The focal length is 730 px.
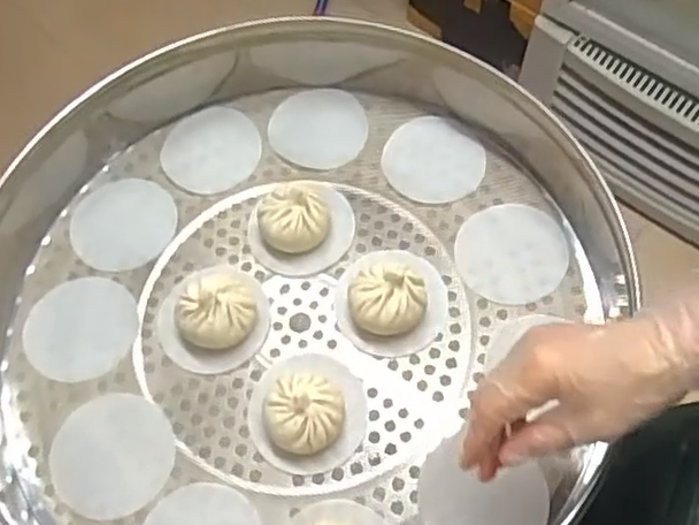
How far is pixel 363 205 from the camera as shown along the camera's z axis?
66.8 centimetres

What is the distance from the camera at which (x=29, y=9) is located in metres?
1.930

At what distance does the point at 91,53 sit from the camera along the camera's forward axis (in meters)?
1.969

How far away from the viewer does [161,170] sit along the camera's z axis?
2.269 ft

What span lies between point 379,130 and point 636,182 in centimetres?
97.0

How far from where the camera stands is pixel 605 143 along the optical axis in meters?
1.487

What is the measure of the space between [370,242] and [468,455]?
10.62 inches

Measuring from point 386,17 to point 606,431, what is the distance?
1.672 m

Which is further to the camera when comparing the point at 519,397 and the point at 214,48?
the point at 214,48

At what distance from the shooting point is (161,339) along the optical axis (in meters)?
0.610

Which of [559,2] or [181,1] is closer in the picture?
[559,2]

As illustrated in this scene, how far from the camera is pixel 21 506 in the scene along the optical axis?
21.90 inches

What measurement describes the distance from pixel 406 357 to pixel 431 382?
0.098ft

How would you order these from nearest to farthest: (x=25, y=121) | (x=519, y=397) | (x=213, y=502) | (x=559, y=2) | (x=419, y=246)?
(x=519, y=397) → (x=213, y=502) → (x=419, y=246) → (x=559, y=2) → (x=25, y=121)

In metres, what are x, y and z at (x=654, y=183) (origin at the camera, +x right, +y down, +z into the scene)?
(0.614, -0.158, 1.467)

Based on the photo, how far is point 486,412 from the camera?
1.331 ft

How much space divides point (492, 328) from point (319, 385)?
0.521 feet

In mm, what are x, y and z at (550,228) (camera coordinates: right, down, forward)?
(178, -30, 646)

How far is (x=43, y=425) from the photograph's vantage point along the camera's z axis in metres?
0.585

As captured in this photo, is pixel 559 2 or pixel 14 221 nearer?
pixel 14 221

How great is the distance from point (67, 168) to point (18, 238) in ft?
0.262

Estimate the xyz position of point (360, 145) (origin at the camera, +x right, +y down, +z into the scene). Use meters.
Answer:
(0.010, -0.112, 0.695)

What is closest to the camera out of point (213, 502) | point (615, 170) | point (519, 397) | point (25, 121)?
point (519, 397)
